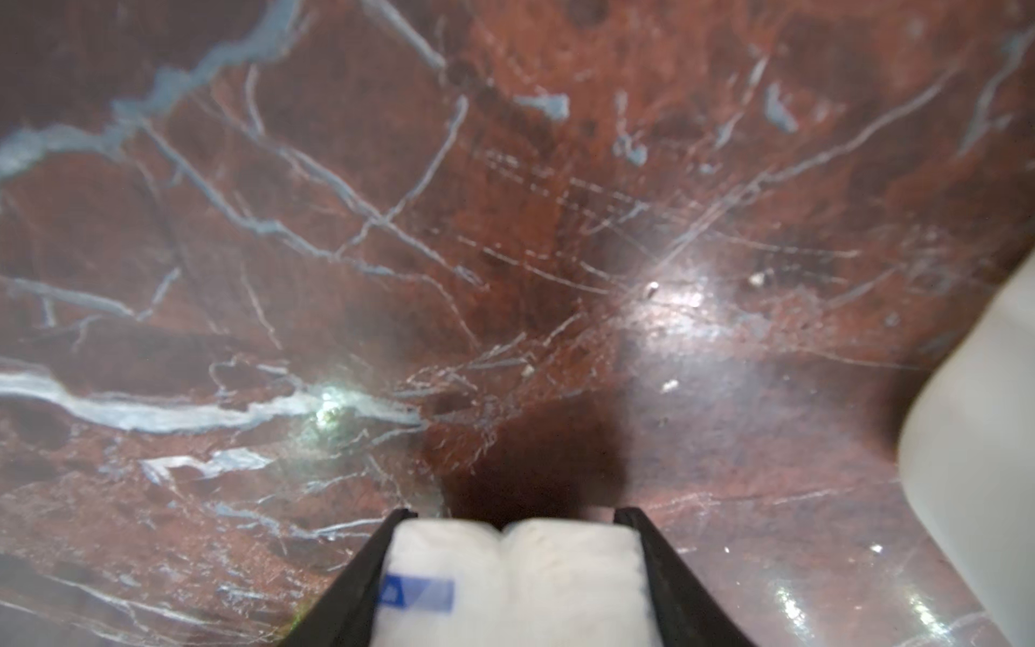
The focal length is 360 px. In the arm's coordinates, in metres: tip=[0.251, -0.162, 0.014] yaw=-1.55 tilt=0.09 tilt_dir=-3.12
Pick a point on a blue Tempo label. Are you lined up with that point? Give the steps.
Blue Tempo label: pixel (426, 594)
Spot straight below the gripper: (515, 505)
Offset right in the image ≈ -0.018 m
Offset up in the image ≈ 0.014 m (measured in the arm's xy plane; from this camera angle, the point appears below the landing spot)
Image right, in the arm's axes = (cos(yaw), sin(yaw)) = (cos(-1.55), sin(-1.55)) = (0.021, -1.000)
Image up, in the arm's axes = (-sin(yaw), cos(yaw)) = (1.000, 0.021)
Move = offset right × image right + offset up × image up = -0.018 × (0.021, -1.000) + 0.014 × (1.000, 0.021) = (0.014, 0.018) m
Target = tip + move = (0.251, -0.162) + (0.014, 0.018) = (0.265, -0.144) m
Length of the move = √(0.014² + 0.018²) = 0.023 m
Lined up (within 0.02 m)? 0.023 ≥ 0.02, so no
